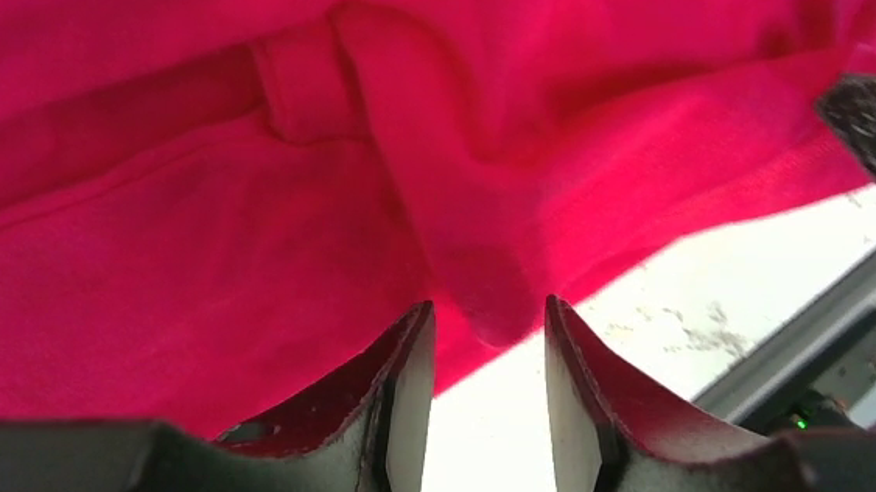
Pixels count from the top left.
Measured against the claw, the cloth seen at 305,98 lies left.
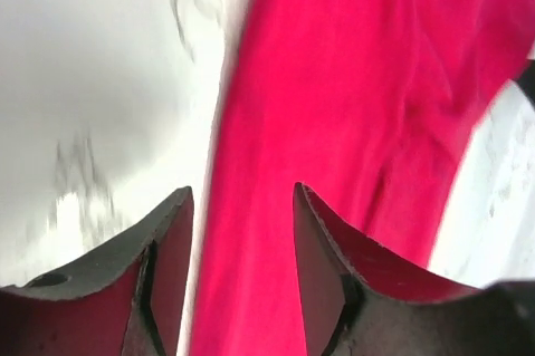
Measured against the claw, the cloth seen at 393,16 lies right.
